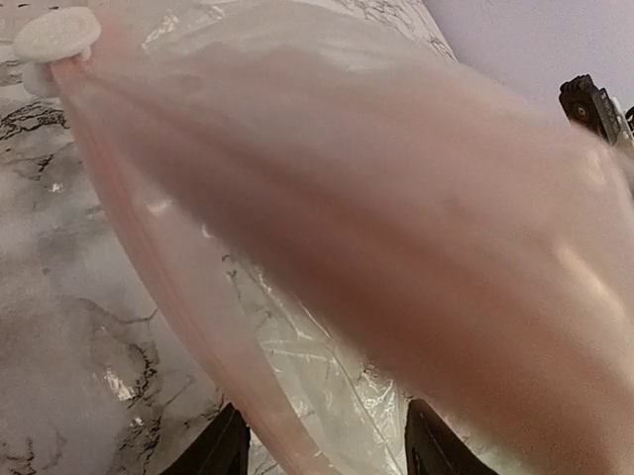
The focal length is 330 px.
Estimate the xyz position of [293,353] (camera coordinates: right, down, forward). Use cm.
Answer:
(-1.3, 4.8, 14.2)

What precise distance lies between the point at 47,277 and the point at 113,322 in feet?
0.091

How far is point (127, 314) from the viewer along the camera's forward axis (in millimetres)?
99

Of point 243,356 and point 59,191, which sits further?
point 243,356

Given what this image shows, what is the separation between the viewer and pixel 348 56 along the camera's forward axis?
25.5 cm

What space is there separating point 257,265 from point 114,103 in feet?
0.328

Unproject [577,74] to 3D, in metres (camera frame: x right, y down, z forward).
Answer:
(0.453, -0.303, 0.425)

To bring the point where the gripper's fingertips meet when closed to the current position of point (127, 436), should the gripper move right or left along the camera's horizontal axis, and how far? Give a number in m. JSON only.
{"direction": "left", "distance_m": 0.067}

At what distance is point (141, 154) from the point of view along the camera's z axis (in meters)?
0.124

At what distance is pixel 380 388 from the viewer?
0.548 ft

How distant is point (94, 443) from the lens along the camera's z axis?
0.078 meters

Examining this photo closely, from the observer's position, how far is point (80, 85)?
107 mm

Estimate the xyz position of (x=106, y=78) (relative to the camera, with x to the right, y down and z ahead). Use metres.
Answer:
(-0.100, -0.076, 0.119)

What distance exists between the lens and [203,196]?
140 millimetres

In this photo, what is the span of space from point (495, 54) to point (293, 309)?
2.089 feet

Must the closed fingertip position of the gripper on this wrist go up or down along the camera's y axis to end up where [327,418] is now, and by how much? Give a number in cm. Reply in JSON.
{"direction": "down", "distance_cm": 2.9}

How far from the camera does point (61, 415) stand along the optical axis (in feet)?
0.241

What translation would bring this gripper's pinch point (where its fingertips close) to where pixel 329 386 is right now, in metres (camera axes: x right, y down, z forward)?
(0.002, 0.014, 0.056)

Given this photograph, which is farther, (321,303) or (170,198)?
(321,303)

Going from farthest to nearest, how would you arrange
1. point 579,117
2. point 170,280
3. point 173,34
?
point 579,117
point 173,34
point 170,280

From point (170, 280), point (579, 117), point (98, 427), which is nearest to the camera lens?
point (98, 427)

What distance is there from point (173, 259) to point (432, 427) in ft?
0.348

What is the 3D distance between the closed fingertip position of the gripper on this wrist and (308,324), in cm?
6.2

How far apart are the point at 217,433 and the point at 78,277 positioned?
0.068 meters

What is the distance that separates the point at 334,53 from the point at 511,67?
0.465 m

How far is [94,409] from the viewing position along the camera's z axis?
8.2 cm
